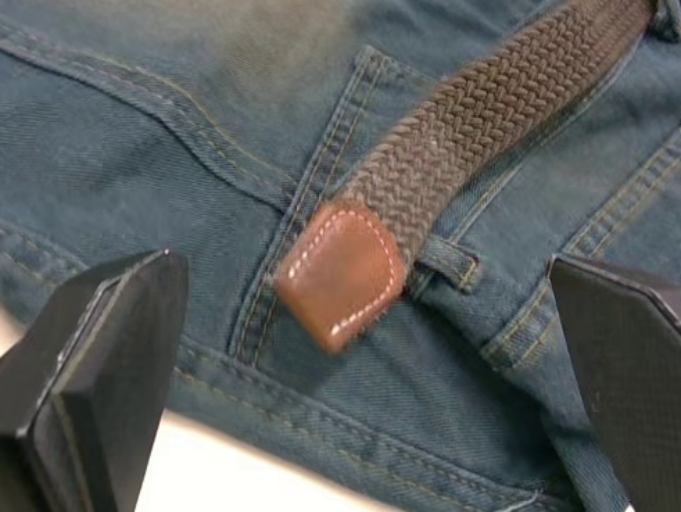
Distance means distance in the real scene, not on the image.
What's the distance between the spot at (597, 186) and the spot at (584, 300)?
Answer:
12.9 centimeters
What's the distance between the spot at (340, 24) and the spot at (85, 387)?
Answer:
18.0 centimeters
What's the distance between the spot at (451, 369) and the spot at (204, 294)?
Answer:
7.2 centimeters
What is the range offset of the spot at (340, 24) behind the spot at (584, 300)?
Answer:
11.6 centimeters
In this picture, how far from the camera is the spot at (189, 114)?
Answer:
16.7 centimeters
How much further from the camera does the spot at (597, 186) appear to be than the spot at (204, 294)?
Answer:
5.7 centimeters
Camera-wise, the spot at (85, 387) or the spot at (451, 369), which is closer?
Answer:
the spot at (85, 387)
